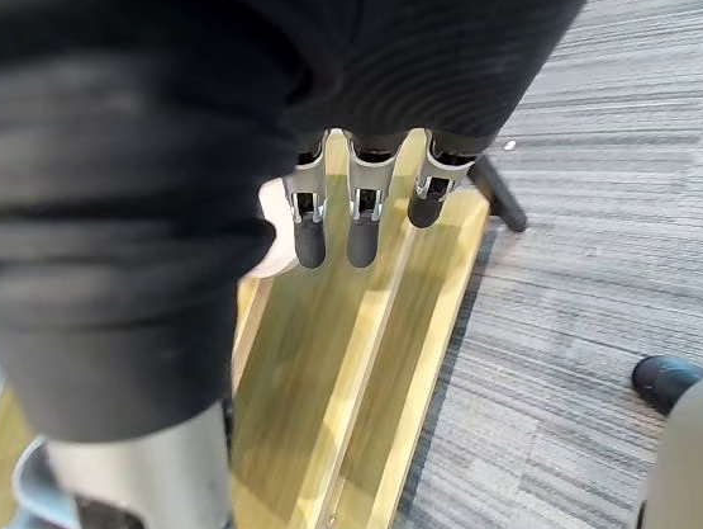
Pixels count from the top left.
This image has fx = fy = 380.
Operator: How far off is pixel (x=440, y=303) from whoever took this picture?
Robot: 54.7 cm, roughly.
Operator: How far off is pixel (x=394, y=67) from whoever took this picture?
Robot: 6.0 cm, roughly.
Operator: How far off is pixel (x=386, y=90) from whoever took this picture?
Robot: 6.6 cm, roughly.
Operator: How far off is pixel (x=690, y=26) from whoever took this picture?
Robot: 52.3 cm, roughly.
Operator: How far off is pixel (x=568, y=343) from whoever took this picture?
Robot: 52.2 cm, roughly.
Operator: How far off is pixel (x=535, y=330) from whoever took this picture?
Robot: 55.0 cm, roughly.
